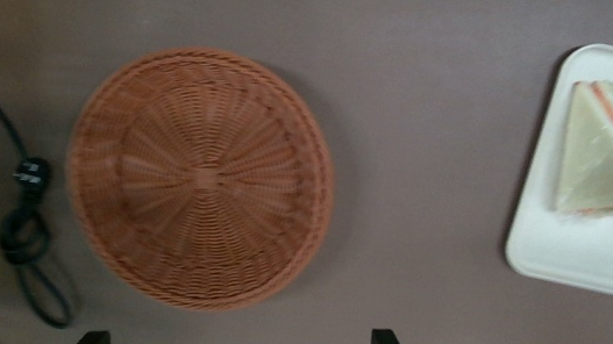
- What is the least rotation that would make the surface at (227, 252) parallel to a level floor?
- 7°
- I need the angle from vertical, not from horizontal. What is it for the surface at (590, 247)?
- 90°
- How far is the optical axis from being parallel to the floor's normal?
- 13°
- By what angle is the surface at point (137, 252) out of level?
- 55°
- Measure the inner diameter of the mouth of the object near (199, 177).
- 10.8 inches
